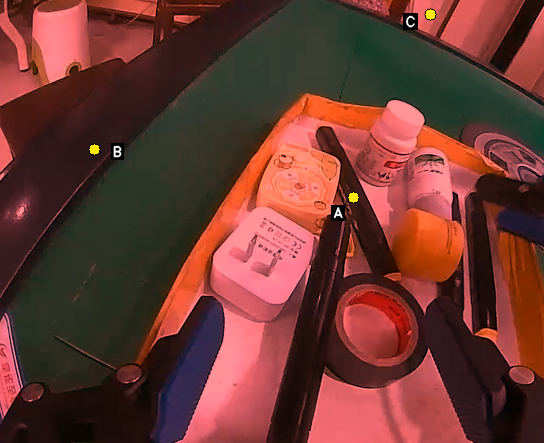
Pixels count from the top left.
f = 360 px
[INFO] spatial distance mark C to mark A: 224.9cm
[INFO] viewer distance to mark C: 183.1cm
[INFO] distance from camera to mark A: 23.5cm
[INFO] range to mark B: 22.1cm
